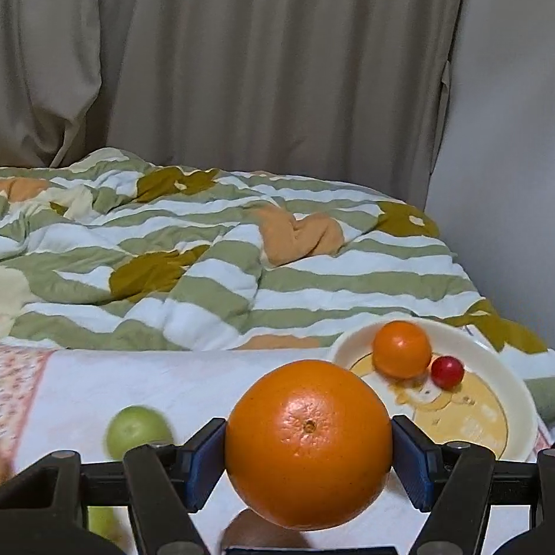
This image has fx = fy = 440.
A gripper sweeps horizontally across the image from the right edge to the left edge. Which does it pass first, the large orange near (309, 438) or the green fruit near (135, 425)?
The large orange.

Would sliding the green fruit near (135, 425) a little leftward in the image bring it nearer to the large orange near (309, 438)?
No.

